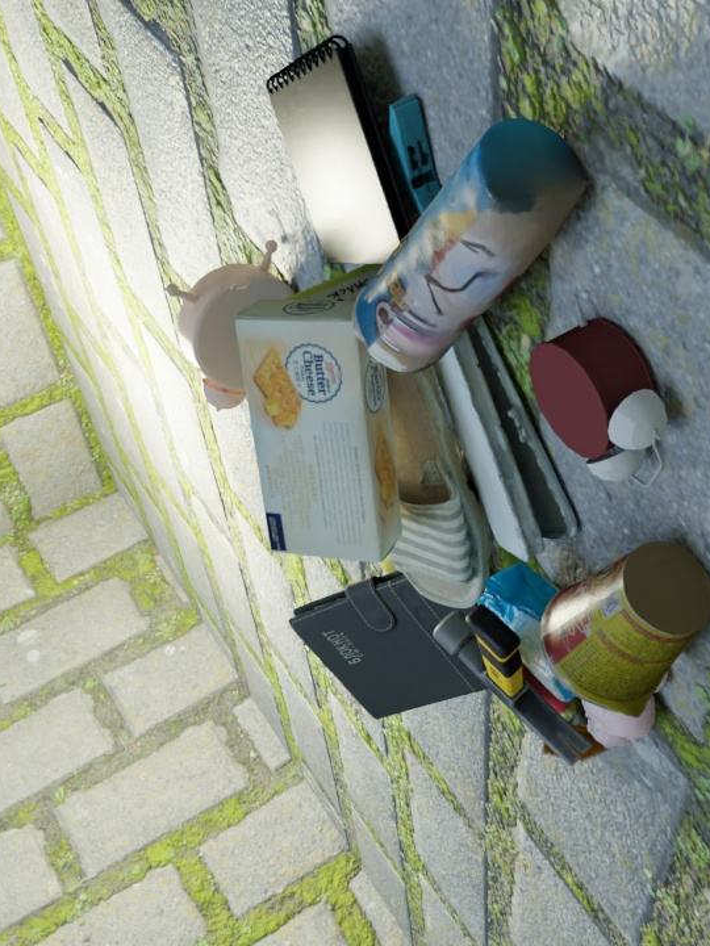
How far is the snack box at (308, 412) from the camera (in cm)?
97.2
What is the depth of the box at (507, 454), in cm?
96.9
